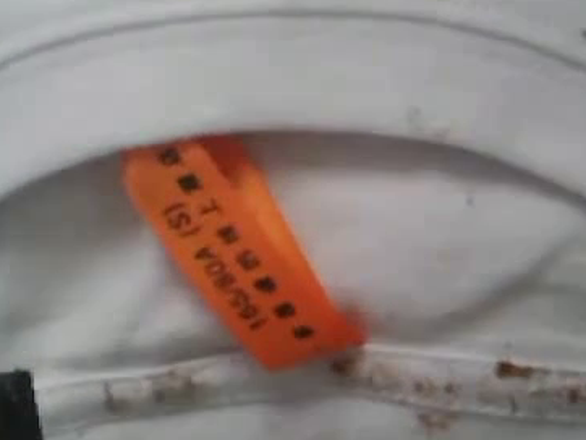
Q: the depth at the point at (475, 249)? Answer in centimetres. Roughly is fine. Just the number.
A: 12
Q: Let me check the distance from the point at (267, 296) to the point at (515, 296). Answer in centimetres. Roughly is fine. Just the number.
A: 4
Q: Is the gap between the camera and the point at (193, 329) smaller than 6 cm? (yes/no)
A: No.
